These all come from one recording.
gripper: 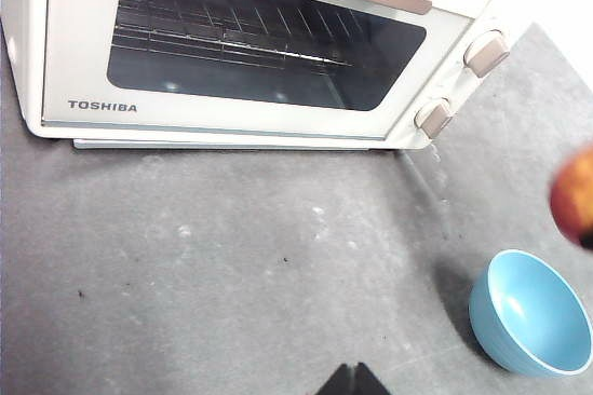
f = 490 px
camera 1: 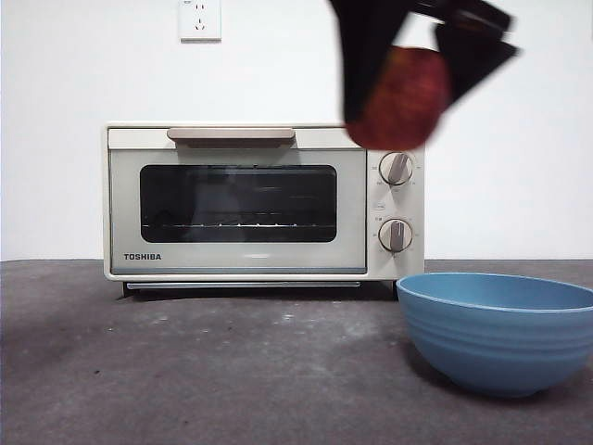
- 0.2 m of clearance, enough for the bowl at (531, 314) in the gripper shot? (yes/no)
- yes
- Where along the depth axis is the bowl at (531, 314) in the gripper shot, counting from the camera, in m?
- around 0.489 m
